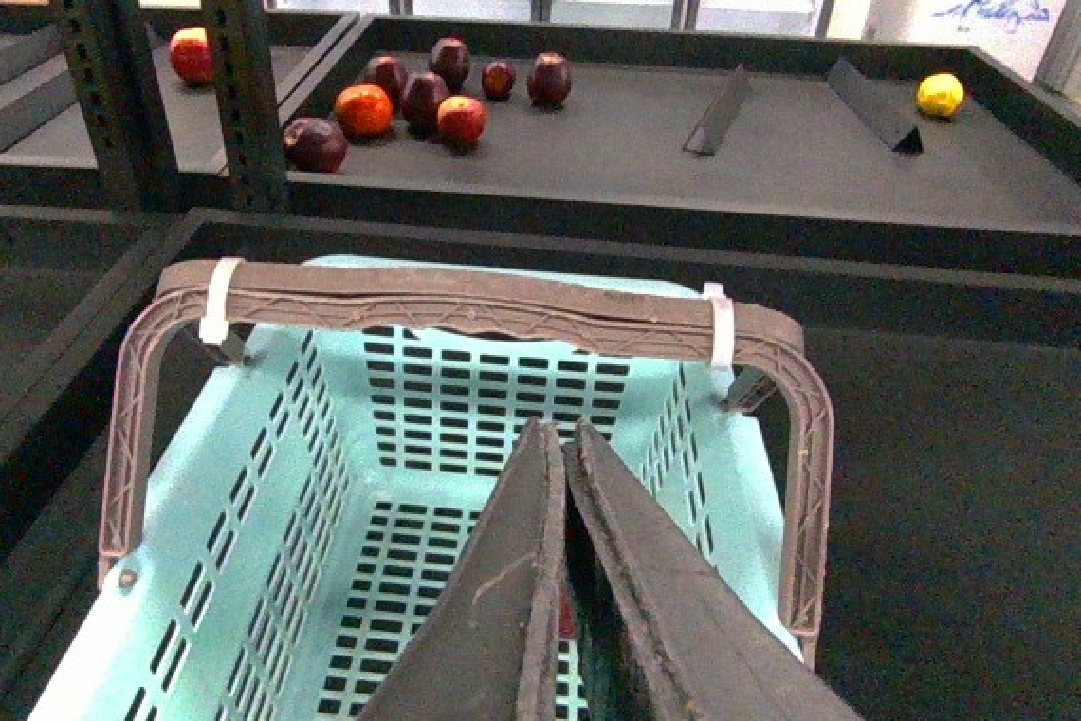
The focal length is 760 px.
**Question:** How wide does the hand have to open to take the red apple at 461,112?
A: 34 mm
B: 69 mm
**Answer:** B

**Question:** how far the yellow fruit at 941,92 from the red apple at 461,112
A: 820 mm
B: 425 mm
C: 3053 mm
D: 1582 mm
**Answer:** A

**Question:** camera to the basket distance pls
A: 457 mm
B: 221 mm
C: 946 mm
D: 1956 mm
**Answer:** A

